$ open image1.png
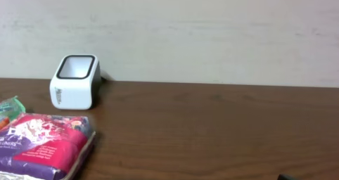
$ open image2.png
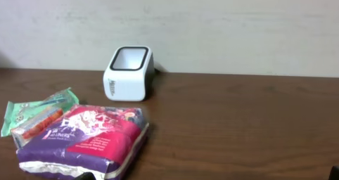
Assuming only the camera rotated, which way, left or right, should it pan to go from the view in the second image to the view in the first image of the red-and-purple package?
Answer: right
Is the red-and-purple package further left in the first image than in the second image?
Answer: yes
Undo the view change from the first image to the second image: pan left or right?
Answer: right
